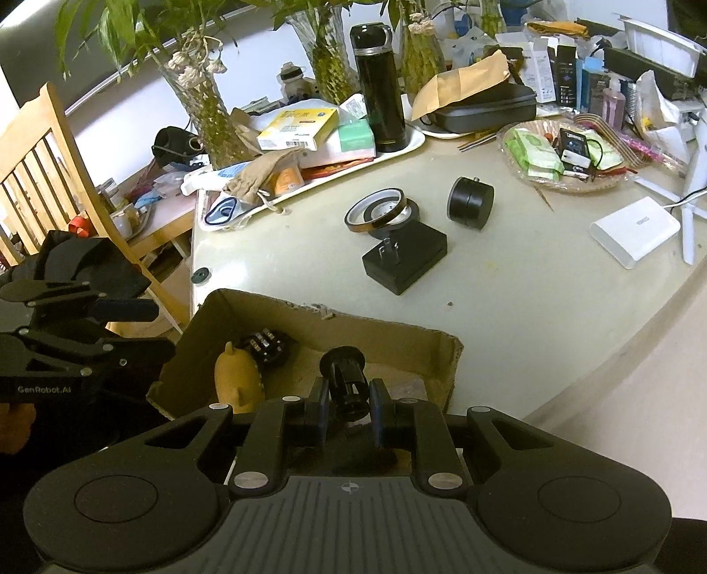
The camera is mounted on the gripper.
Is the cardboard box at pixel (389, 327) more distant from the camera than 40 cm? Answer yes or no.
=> No
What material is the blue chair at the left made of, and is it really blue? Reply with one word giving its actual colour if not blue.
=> Tan
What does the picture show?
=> Your gripper holds a black object over an open cardboard box beside a cluttered table with tape rolls, a black flask, plants in glass vases and assorted packages.
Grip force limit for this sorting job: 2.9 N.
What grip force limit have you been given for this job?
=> 2.9 N
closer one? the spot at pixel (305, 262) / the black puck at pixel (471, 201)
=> The black puck at pixel (471, 201)
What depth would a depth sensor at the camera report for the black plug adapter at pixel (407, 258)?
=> 33.8 cm
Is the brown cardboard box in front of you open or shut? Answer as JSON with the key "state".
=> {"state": "open"}
